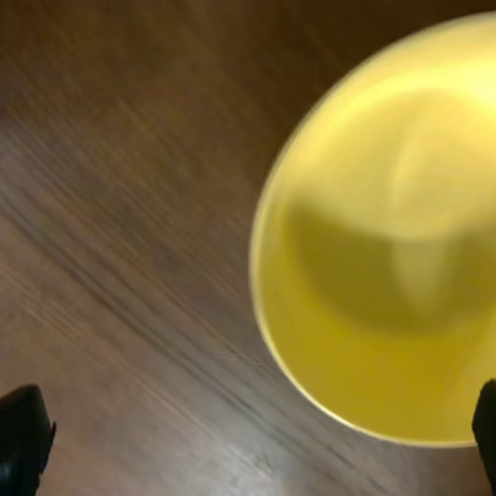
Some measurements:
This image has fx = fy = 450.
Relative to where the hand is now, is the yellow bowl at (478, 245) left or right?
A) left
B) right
B

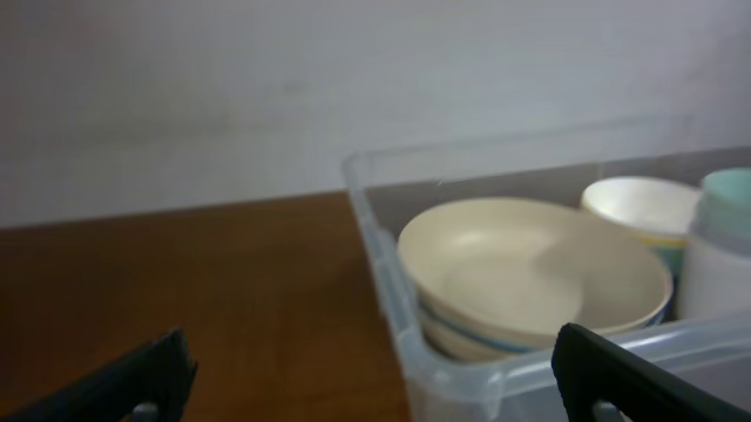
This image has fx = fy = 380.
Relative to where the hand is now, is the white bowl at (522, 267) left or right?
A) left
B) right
B

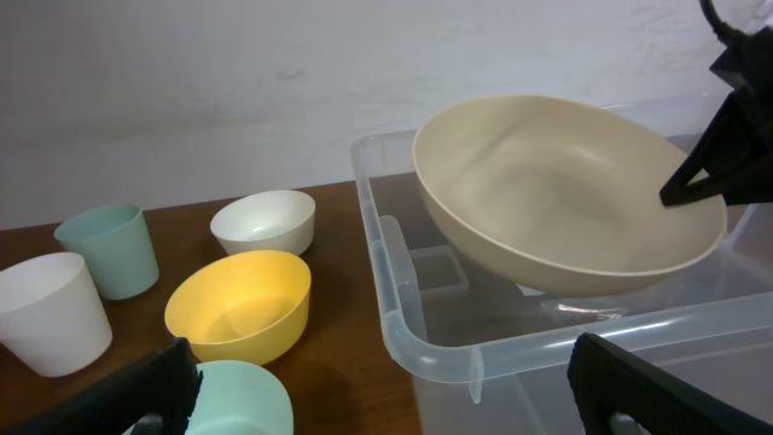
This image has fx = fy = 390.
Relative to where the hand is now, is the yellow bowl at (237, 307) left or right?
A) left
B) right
A

